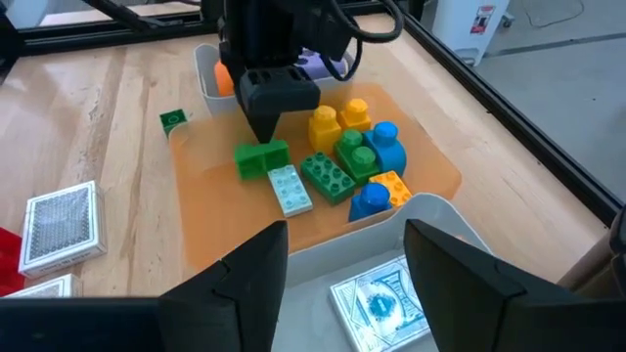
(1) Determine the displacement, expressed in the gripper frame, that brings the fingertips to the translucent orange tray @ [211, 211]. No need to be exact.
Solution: Using the gripper's own axes, the move from the fingertips to the translucent orange tray @ [211, 211] is 5 inches to the left, 4 inches down and 9 inches forward.
